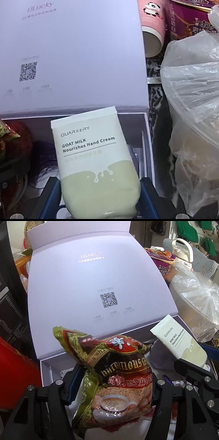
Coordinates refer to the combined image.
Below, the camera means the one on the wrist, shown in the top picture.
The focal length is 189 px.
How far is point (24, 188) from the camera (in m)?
0.175
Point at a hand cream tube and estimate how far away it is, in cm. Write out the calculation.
Position in the image: (97, 171)
Edge pixels: (62, 190), (136, 173)
Span in the image = √((136 - 62)² + (190 - 173)²) = 76 px
Real span ≈ 4.7 cm
Depth = focal length · real span / span in the image = 189 · 4.7 / 76 = 11.7 cm
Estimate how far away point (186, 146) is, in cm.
12.5
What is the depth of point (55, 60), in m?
0.166
